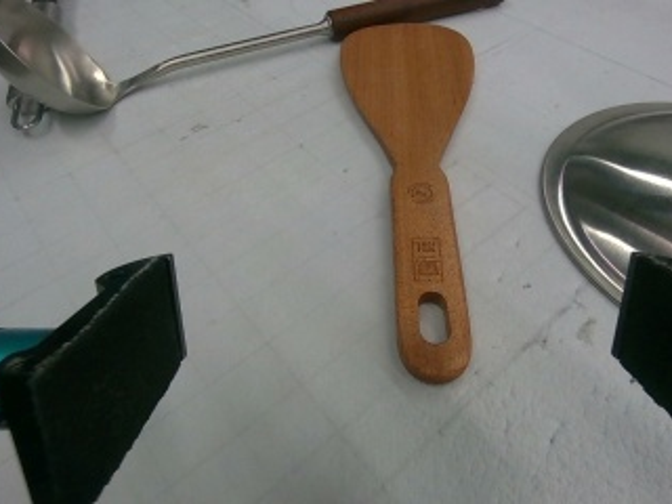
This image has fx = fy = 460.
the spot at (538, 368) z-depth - 151 mm
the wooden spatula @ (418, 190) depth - 190 mm
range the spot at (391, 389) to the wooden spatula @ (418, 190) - 84 mm
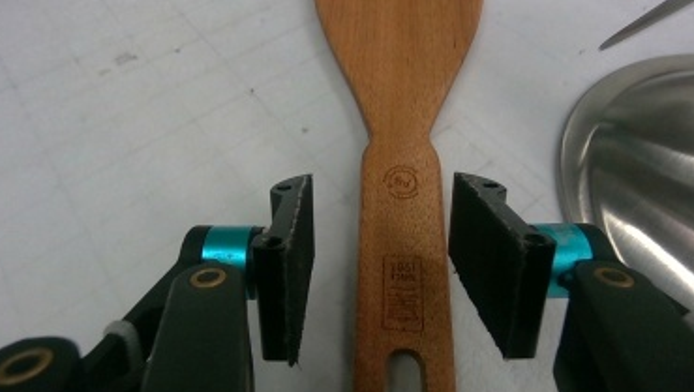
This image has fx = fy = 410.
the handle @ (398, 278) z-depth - 109 mm
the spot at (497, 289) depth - 77 mm
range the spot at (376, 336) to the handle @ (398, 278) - 16 mm
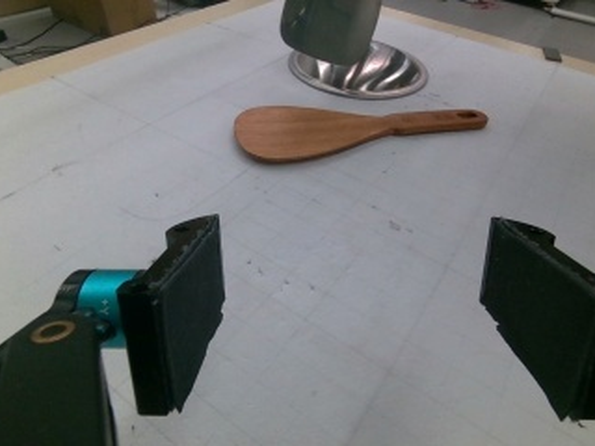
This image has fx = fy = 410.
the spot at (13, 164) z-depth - 286 mm
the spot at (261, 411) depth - 173 mm
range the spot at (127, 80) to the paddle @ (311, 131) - 189 mm
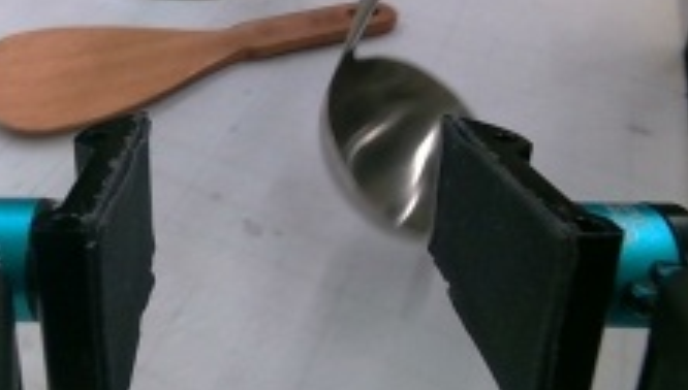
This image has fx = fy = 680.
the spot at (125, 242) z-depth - 82 mm
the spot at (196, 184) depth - 272 mm
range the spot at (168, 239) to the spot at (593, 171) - 191 mm
